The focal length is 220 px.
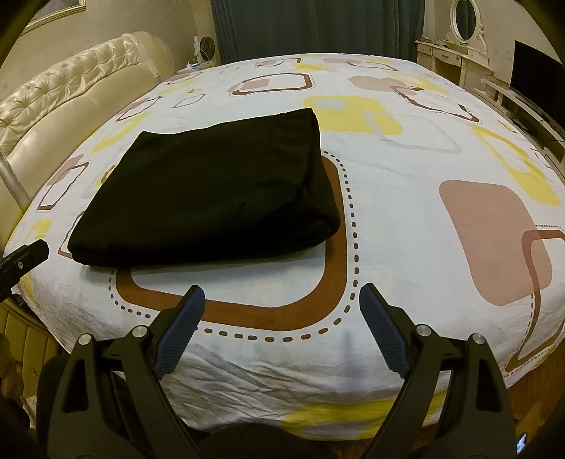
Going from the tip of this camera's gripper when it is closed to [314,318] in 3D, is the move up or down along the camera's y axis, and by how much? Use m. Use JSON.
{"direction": "down", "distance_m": 0.029}

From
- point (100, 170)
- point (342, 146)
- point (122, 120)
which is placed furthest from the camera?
point (122, 120)

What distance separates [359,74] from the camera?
61.0 cm

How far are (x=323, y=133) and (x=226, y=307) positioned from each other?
0.287 meters

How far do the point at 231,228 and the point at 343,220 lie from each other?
0.354 feet

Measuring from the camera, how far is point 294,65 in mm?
788

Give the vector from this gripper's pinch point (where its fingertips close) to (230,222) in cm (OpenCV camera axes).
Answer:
(-3.9, -4.0, 2.4)

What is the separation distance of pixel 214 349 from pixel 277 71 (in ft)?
3.012

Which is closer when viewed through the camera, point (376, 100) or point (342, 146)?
point (342, 146)

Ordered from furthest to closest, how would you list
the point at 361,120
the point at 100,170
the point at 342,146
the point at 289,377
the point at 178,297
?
the point at 100,170 > the point at 361,120 > the point at 342,146 > the point at 178,297 > the point at 289,377

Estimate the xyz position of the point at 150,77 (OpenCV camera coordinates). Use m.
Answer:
(-0.963, -1.091, 1.083)

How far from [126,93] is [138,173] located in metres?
1.317

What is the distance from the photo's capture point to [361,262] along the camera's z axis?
0.173 metres

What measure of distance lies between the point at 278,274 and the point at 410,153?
26.0 centimetres

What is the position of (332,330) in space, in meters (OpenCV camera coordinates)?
(0.035, 0.073, 0.140)

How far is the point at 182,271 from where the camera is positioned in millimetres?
184

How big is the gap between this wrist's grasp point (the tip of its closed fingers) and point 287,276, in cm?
4.4

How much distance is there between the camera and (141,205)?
7.43 inches

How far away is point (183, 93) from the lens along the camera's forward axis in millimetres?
735

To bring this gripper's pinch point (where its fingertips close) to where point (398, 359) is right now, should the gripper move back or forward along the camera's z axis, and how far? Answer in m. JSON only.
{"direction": "back", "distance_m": 0.066}

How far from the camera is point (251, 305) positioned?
6.28 inches

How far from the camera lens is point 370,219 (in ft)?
0.661

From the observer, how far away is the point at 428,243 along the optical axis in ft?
0.569

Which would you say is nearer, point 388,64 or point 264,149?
point 264,149

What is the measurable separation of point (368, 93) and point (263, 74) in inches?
18.07

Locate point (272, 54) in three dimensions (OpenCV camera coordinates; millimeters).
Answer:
(-134, -2291, 2207)

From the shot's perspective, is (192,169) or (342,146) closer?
(192,169)
